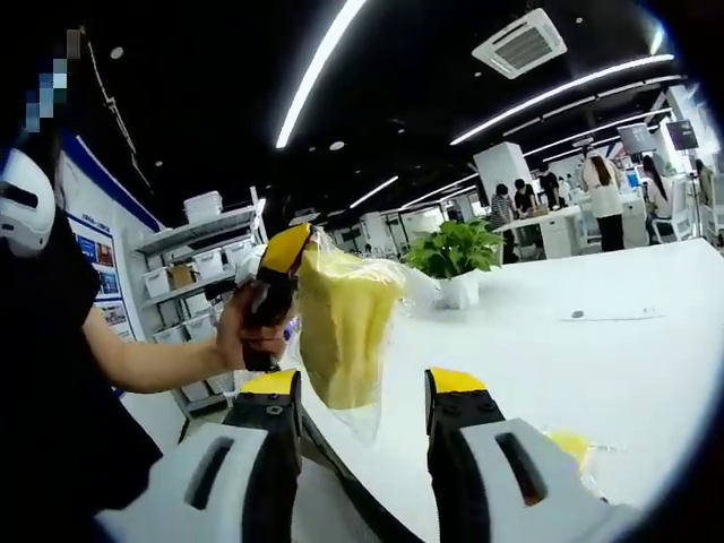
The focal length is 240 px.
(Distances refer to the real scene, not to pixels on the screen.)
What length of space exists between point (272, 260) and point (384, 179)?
5.622 meters

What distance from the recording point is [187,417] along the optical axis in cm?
153.3

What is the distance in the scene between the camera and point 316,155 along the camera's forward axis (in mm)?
3511

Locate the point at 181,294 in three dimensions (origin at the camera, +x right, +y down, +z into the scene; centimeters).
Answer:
(-173.1, 26.1, 176.3)

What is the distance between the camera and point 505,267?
3.604 ft

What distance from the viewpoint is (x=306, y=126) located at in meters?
2.631

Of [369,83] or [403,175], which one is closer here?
[369,83]

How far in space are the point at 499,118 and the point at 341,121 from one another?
265.6cm

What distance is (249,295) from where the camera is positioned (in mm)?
224

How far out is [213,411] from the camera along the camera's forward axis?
1733 mm

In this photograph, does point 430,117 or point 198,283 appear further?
point 430,117

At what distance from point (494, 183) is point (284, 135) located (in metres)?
4.757

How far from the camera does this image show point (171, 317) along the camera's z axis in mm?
2132

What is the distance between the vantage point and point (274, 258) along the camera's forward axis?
0.179m

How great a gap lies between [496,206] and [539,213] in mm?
759

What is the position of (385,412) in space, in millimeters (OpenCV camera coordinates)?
(42, 290, 411)

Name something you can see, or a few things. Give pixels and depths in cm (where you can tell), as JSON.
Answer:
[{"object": "white table", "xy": [611, 351]}, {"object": "clear bag", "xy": [339, 322]}, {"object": "potted plant", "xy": [453, 249], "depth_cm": 74.9}]

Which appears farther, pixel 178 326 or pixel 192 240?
pixel 192 240
